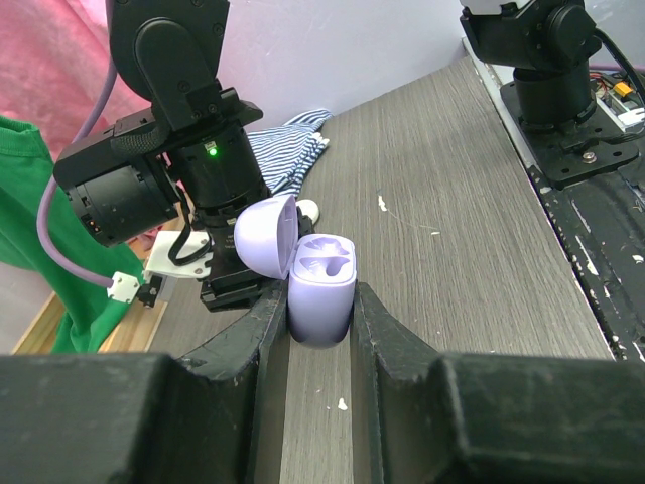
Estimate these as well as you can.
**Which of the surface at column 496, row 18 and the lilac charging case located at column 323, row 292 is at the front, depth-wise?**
lilac charging case located at column 323, row 292

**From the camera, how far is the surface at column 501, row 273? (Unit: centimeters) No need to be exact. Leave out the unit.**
32

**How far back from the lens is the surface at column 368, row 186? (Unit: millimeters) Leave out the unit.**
500

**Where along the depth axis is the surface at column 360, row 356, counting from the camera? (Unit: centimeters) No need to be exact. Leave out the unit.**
9

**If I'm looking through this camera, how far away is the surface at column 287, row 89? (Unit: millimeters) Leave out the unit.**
733

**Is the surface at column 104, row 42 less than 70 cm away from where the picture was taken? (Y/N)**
Y

